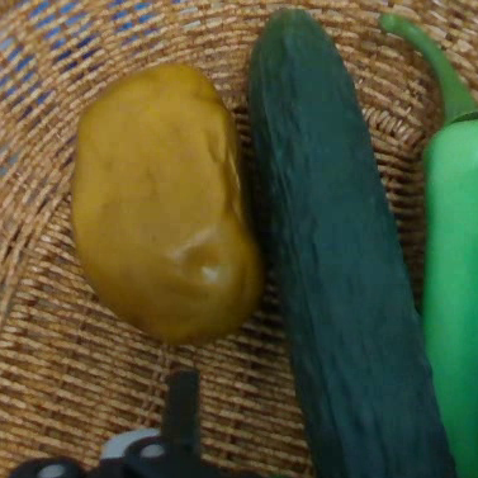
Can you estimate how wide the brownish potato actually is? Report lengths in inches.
Best guess: 2.1 inches.
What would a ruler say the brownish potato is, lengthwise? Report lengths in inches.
Estimated 3.6 inches.
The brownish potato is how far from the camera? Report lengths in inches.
Maybe 9.3 inches.
